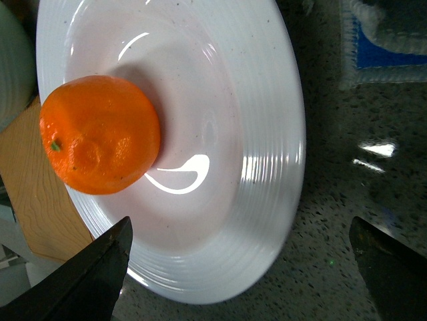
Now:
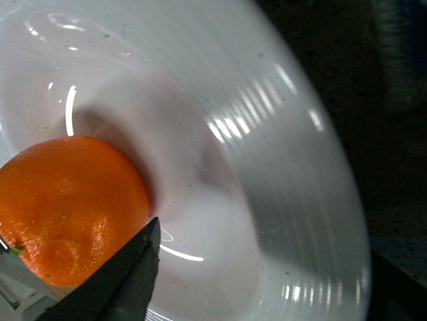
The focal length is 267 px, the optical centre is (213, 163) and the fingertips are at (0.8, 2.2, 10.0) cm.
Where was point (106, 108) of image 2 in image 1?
[150, 66]
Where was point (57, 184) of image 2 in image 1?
[104, 101]
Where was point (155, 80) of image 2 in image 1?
[197, 48]
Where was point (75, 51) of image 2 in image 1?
[145, 16]
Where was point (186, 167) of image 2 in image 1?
[198, 122]
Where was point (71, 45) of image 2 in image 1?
[144, 10]
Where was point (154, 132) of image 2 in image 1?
[182, 89]
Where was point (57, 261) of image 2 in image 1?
[85, 159]
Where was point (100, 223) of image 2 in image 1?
[124, 140]
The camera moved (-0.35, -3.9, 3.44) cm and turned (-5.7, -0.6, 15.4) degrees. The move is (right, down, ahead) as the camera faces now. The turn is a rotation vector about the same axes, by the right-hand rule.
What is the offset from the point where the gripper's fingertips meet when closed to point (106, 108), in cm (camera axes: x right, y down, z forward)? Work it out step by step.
Match in image 1: (150, 66)
Lens distortion: small
Corrected for the turn = (150, 66) rotated by (5.7, 0.6, -15.4) degrees = (123, 56)
Disparity in y = 56 - 108 = -52 px
Pixels from centre = 56 - 163 = -107 px
Depth = (focal length · move down - pixels from centre · move ahead) / disparity = (267 · (-3.9) - (-107) · 3.44) / (-52) = (-1041.3 - (-368.08)) / (-52) = -673.22 / (-52) = 12.9 cm
Right of the camera = (x - centre x) · depth / focal length = (106 - 213) · 12.9 / 267 = -5.2 cm
Down from the camera = (y - centre y) · depth / focal length = (108 - 163) · 12.9 / 267 = -2.7 cm
From the fingertips = (right, down, depth) - fingertips = (-5.2, -2.7, 12.9) - (0.8, 2.2, 10.0) = (-6.0, -4.9, 2.9) cm
Between the fingers? no
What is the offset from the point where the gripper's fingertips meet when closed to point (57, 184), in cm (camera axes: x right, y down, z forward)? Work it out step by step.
Match in image 1: (104, 101)
Lens distortion: small
Corrected for the turn = (104, 101) rotated by (5.7, 0.6, -15.4) degrees = (88, 105)
Disparity in y = 105 - 184 = -79 px
Pixels from centre = 105 - 163 = -58 px
Depth = (focal length · move down - pixels from centre · move ahead) / disparity = (267 · (-3.9) - (-58) · 3.44) / (-79) = (-1041.3 - (-199.52)) / (-79) = -841.78 / (-79) = 10.7 cm
Right of the camera = (x - centre x) · depth / focal length = (57 - 213) · 10.7 / 267 = -6.3 cm
Down from the camera = (y - centre y) · depth / focal length = (184 - 163) · 10.7 / 267 = 0.8 cm
From the fingertips = (right, down, depth) - fingertips = (-6.3, 0.8, 10.7) - (0.8, 2.2, 10.0) = (-7.1, -1.4, 0.7) cm
Between the fingers? no
